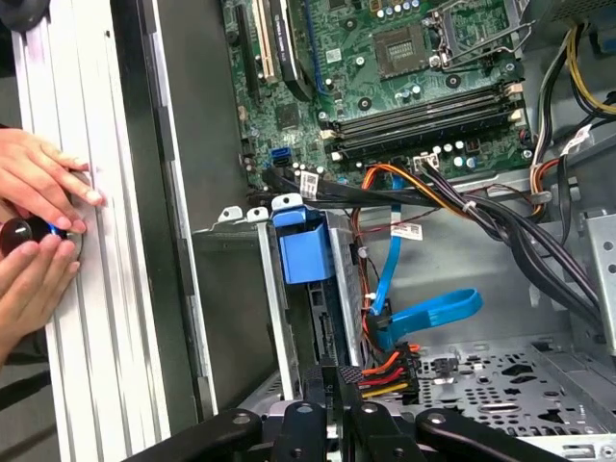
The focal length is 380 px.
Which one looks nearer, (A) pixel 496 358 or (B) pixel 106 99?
(A) pixel 496 358

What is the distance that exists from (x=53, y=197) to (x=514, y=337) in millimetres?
479

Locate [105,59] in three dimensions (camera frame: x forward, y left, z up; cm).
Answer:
(43.9, 23.4, 20.7)

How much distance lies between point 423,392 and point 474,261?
127 mm

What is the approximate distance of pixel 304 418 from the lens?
10.6 cm

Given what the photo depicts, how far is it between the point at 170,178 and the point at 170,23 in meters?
0.124

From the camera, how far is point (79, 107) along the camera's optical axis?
0.448 meters

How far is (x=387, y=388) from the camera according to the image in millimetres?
177

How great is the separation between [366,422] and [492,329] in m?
0.268

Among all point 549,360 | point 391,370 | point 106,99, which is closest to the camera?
point 391,370

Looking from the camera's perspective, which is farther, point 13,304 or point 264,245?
point 13,304

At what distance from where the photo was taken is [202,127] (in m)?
0.291

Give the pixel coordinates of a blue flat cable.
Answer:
(423,312)

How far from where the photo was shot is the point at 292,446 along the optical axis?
0.302 feet

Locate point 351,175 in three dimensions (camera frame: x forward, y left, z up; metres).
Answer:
(0.342, -0.041, 0.055)

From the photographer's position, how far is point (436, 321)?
16.8 cm

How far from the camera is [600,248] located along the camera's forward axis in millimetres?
165

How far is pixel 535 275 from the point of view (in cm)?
21.0
